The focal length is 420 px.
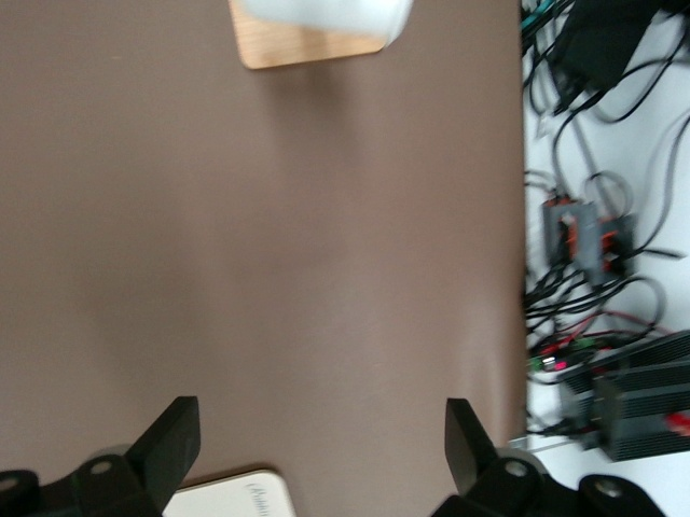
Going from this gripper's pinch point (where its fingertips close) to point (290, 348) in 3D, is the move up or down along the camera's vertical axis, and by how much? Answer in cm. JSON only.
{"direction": "down", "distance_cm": 5.5}

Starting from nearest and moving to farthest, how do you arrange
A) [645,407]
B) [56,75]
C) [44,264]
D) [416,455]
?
1. [56,75]
2. [44,264]
3. [645,407]
4. [416,455]

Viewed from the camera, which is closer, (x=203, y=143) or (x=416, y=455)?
(x=203, y=143)

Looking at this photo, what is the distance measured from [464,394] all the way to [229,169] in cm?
47.8

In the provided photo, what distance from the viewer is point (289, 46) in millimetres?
450

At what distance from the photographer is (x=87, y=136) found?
0.45 metres

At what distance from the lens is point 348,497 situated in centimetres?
68.6

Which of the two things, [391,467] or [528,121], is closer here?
[528,121]

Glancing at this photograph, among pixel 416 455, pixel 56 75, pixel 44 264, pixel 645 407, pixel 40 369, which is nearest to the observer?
pixel 56 75

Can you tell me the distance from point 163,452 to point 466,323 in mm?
537

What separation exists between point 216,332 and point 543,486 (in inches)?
19.93

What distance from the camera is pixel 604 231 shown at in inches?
22.21

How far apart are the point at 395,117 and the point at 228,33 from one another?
205mm

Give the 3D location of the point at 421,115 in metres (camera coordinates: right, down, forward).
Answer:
(0.087, -0.178, 0.501)

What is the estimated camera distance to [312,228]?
0.53 m

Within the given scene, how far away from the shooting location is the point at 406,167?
1.704 feet

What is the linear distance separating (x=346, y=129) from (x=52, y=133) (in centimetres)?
32.2

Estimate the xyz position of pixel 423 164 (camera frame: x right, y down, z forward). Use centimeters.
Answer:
(9.3, -12.4, 52.1)

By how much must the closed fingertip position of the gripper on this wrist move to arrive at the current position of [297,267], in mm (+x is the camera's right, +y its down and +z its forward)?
(-56, -57, 377)

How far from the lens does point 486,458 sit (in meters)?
0.11

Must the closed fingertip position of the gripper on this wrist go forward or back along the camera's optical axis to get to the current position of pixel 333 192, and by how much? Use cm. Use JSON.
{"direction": "forward", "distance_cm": 35.2}

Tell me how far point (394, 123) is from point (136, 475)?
464 millimetres

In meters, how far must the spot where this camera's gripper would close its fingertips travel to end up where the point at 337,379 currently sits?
0.45

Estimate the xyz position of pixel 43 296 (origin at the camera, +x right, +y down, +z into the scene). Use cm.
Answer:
(-37.0, 4.1, 50.3)

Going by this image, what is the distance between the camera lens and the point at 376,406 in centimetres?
63.3

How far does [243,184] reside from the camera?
1.628 ft

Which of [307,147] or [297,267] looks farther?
[297,267]
